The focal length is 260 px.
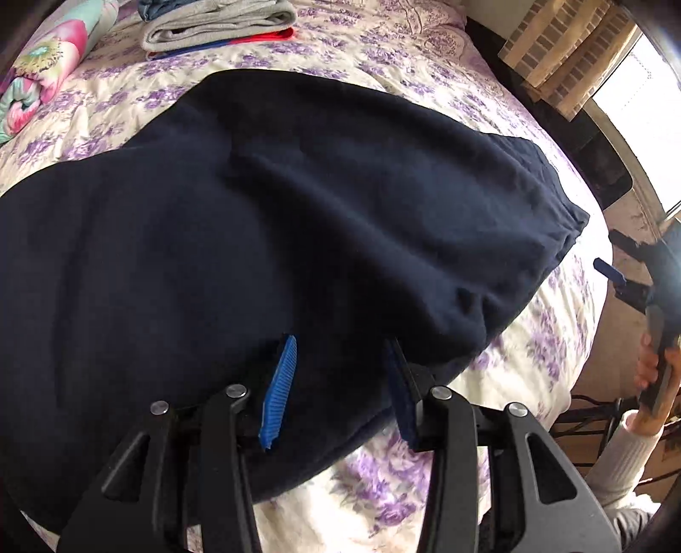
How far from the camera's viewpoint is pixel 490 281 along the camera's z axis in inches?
5.67

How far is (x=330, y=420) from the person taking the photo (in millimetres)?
100

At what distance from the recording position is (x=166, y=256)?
0.105 meters

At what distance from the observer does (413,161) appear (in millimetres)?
160

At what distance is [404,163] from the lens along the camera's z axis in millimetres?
157

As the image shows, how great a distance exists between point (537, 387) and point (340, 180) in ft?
0.648

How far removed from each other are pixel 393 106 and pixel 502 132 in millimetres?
287

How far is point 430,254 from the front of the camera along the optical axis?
0.138 m

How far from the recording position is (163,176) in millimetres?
114

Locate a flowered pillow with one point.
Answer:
[46, 64]

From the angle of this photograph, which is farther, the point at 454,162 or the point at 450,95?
the point at 450,95

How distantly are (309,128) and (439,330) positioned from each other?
0.459 ft

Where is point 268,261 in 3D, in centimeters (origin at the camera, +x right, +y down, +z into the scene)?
(-3.2, -0.8, 11.8)

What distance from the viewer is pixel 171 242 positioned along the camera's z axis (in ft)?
0.353

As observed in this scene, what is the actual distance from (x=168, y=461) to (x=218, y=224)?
10.5 centimetres

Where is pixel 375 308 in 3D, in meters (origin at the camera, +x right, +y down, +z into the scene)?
(0.017, 0.013, 0.119)

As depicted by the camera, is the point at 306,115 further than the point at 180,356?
Yes

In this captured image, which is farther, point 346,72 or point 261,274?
point 346,72
